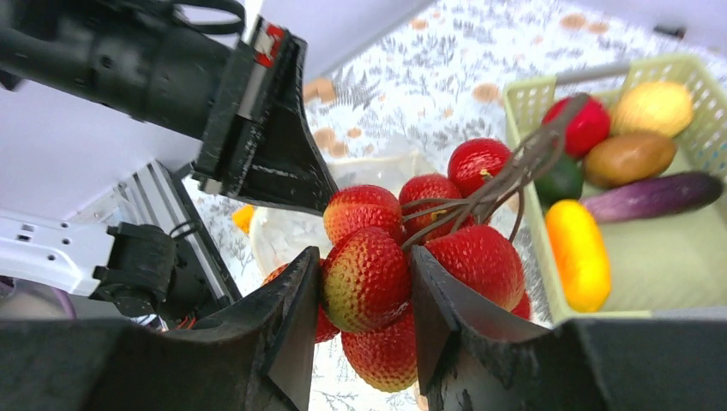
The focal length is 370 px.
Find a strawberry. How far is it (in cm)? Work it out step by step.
Pixel: (473, 252)
Endpoints: (448, 235), (524, 286)
Size in pixels = √((524 - 448)² + (286 - 235)²) = 92 px
True size ≈ 3.7 cm
Distance from the camera = focal length × true size / size in pixels = 370 × 3.7 / 92 = 14.9 cm
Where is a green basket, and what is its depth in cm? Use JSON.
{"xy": [667, 256], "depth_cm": 38.3}
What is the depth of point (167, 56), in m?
0.184
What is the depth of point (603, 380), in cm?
3.0
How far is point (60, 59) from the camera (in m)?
0.171
